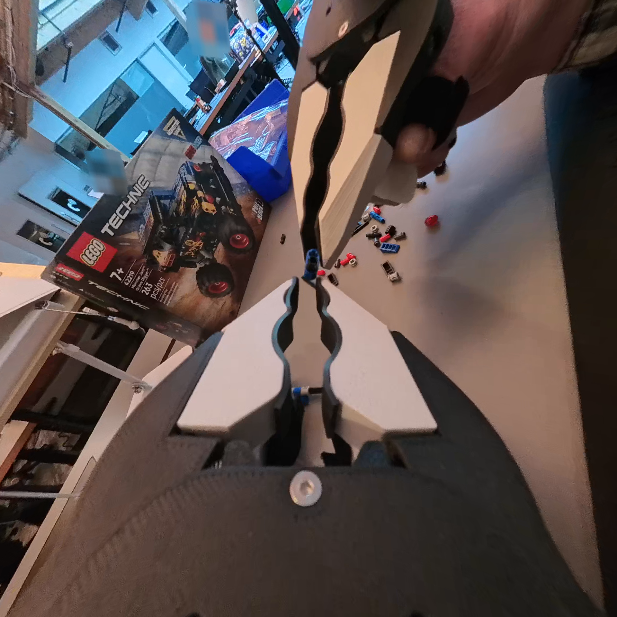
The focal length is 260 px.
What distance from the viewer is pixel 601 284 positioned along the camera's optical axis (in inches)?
5.02

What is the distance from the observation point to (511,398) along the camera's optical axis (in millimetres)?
140

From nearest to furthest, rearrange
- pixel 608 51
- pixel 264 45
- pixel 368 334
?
pixel 368 334 → pixel 608 51 → pixel 264 45

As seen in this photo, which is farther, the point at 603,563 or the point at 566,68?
the point at 566,68

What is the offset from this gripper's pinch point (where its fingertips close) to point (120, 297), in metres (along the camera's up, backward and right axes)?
(-0.004, -0.123, -0.200)

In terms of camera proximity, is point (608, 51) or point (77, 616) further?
point (608, 51)

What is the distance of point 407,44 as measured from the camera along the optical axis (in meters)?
0.104

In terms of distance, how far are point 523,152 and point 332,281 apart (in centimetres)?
18.7

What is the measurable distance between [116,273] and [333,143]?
0.803ft

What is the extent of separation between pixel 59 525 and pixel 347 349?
23.83 inches

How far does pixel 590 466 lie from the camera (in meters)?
0.110

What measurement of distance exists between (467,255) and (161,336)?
0.533 metres

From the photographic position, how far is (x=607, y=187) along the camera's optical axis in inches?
5.59

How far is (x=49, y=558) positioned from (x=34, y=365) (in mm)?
334

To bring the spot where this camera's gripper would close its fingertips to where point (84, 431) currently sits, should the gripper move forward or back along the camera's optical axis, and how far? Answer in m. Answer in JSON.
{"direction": "forward", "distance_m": 0.984}

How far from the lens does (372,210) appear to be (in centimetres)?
28.5

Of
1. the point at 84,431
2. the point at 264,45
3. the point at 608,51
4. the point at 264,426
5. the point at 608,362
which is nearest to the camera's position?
the point at 264,426

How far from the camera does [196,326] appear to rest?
12.62 inches

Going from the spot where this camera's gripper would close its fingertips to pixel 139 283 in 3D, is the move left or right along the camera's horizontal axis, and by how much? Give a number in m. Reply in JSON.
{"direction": "left", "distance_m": 0.180}

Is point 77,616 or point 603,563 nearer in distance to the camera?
point 77,616

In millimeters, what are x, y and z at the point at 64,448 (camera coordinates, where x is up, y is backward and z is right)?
(-978, -1805, -1704)

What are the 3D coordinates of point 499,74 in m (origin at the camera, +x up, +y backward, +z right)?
(0.128, -0.142, 0.105)

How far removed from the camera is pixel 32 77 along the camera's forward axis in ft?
14.308

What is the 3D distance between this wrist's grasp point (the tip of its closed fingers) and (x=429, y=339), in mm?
98

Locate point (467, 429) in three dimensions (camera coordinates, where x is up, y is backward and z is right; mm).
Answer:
(-29, -63, 39)

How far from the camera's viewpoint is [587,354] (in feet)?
0.404

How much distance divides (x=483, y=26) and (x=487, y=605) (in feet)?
0.629
